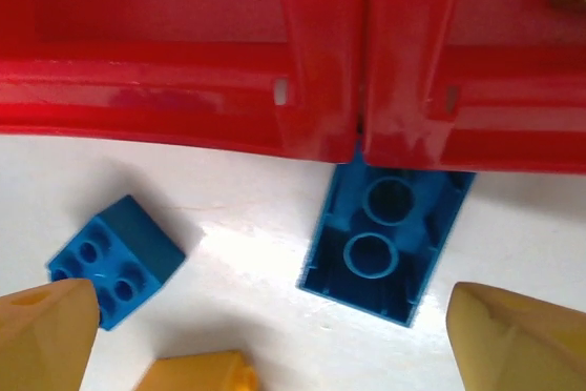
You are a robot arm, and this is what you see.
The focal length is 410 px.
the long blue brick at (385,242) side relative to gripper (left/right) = right
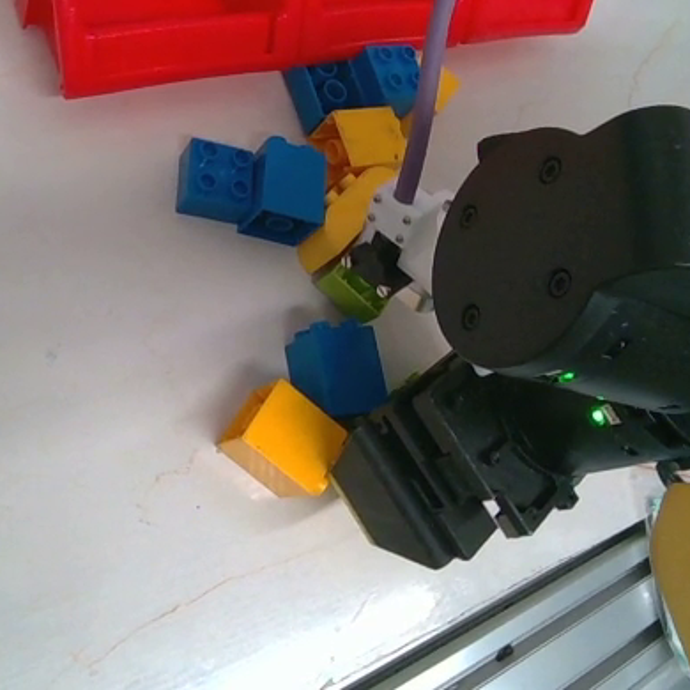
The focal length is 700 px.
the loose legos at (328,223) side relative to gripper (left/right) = right
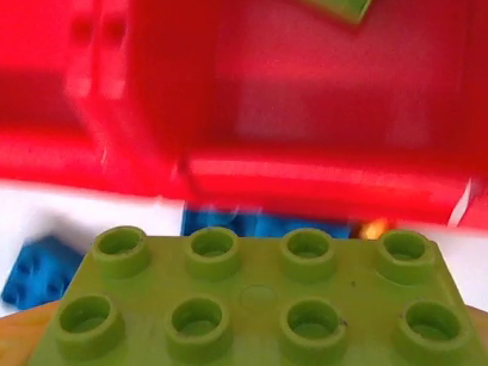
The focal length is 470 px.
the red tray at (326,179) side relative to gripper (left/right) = right
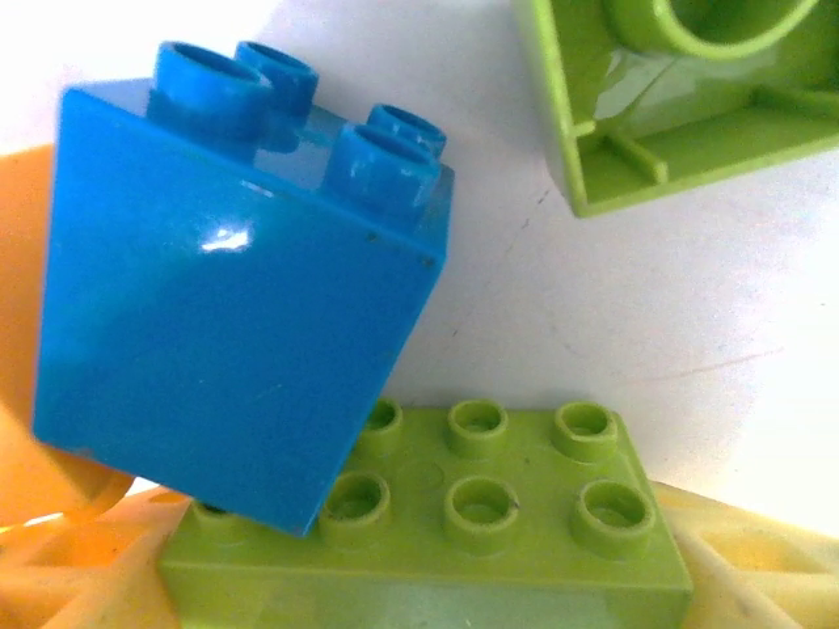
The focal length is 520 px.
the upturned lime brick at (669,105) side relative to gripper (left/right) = right
